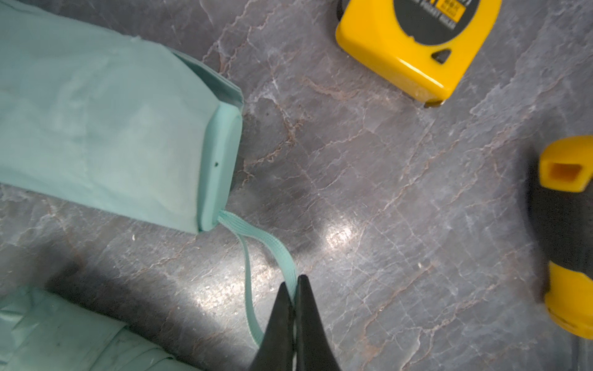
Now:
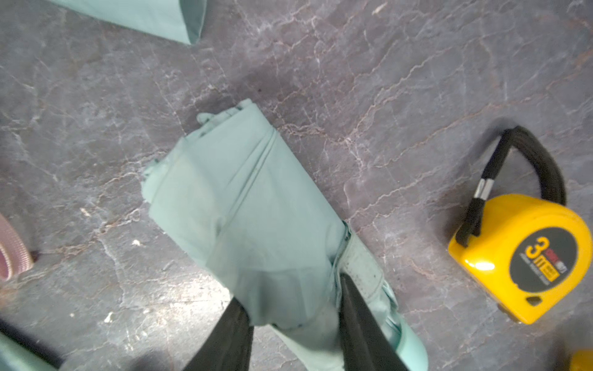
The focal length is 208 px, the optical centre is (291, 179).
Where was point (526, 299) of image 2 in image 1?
[432, 56]
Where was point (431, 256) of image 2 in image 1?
[331, 68]
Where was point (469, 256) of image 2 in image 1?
[346, 21]
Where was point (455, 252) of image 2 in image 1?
[337, 31]
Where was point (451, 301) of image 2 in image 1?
[372, 122]
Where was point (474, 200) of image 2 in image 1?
out of view
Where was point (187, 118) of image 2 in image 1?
out of view
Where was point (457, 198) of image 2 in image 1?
out of view
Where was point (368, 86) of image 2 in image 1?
out of view
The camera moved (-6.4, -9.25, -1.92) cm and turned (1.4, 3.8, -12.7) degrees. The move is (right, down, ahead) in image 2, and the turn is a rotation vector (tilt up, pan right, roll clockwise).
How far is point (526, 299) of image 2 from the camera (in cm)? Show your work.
Match in image 1: (432, 56)
Lens distortion: small, but non-square pixels can throw off triangulation
Estimated depth: about 11.0 cm
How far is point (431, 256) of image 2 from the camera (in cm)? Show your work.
Match in image 1: (331, 68)
Lens distortion: small, but non-square pixels can throw off triangulation
Estimated depth: about 13.2 cm
